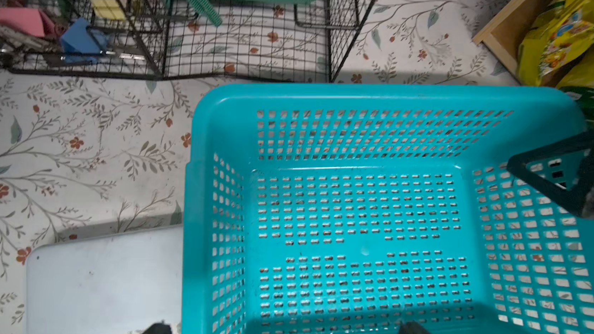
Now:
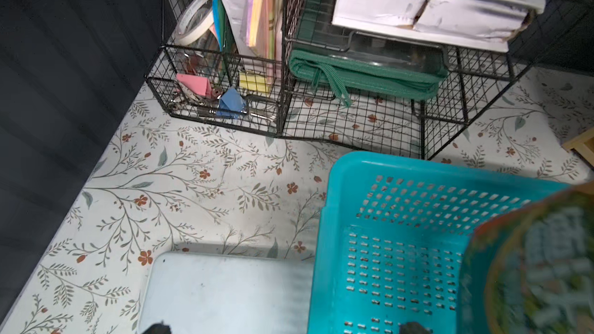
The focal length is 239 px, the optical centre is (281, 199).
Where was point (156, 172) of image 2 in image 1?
[11, 152]
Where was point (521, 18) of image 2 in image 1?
out of view
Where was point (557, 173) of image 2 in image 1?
[466, 71]
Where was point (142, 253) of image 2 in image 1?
[20, 251]
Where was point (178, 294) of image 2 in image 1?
[65, 288]
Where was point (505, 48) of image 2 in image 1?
out of view
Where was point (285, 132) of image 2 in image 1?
[169, 72]
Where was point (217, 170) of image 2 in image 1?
[92, 135]
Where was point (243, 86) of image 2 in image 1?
[99, 14]
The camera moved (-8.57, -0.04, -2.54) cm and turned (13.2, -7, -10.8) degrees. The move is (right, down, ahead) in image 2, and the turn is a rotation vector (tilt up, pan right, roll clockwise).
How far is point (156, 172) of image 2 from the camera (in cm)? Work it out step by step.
Same point in image 1: (11, 152)
Lens distortion: small
Corrected for the turn = (11, 152) rotated by (-13.2, 7, 10.8) degrees = (84, 170)
Shift in x = 84 − 156 = -72 px
Pixels from centre = 84 − 281 = -197 px
Depth = (focal length × move right − pixels from centre × move ahead) ÷ shift = (239 × (-8.57) − (-197) × (-2.54)) ÷ (-72) = (-2048.23 − 500.38) ÷ (-72) = -2548.61 ÷ (-72) = 35.4 cm
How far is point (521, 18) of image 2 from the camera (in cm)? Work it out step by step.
Same point in image 1: out of view, so can't triangulate
Depth by eye ≈ 20.8 cm
